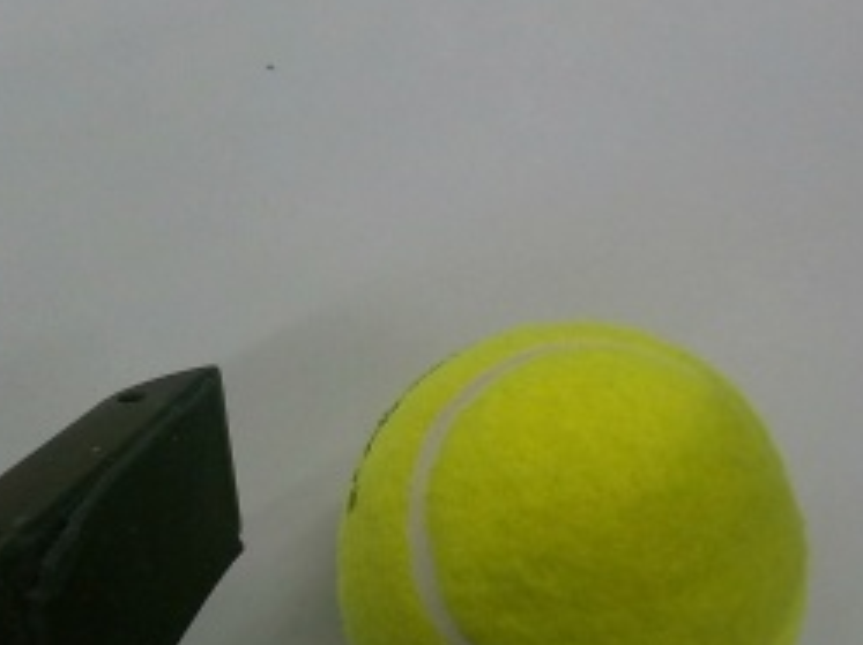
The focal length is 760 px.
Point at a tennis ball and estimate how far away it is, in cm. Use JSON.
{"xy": [573, 549], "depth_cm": 8.0}
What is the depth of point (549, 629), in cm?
8.0
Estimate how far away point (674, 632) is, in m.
0.08
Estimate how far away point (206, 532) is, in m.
0.09
